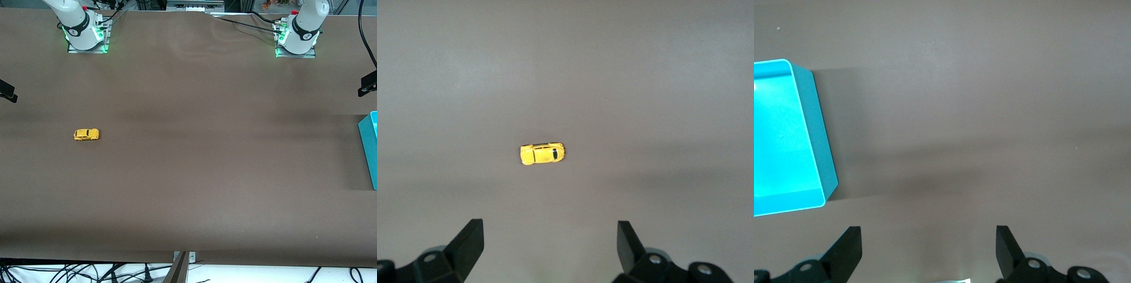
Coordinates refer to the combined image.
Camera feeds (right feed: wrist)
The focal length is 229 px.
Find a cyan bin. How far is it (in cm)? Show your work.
Position in the image: (813, 118)
Edge pixels: (796, 65), (796, 210)
Apparent span = 210 - 65 = 145 px
Actual span: about 33.0 cm
Distance = focal length * actual span / apparent span = 229 * 33.0 / 145 = 52.1 cm
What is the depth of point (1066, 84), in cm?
57.4
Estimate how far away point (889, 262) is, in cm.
66.9
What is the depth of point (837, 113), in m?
0.557
